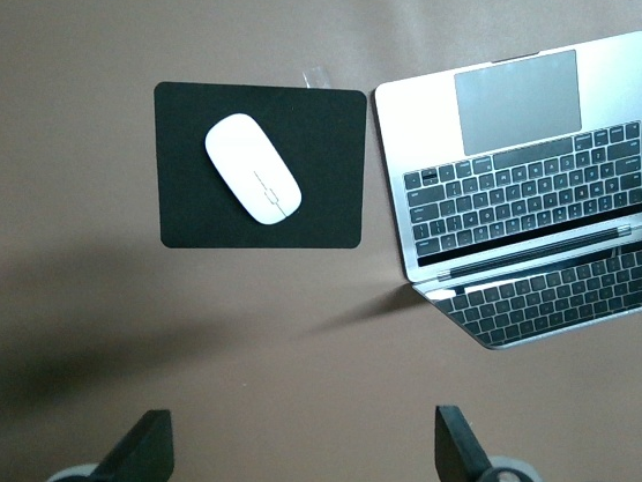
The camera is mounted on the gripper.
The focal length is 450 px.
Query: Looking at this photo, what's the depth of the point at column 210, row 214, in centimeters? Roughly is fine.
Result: 46 cm or so.
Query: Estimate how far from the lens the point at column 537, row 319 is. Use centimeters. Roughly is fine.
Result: Roughly 32 cm.
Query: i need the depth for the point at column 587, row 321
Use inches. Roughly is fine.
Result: It's about 11 in away.
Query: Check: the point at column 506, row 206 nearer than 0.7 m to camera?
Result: yes
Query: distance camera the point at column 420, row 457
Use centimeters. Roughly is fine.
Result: About 54 cm.
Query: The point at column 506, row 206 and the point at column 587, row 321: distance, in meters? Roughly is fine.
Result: approx 0.22 m
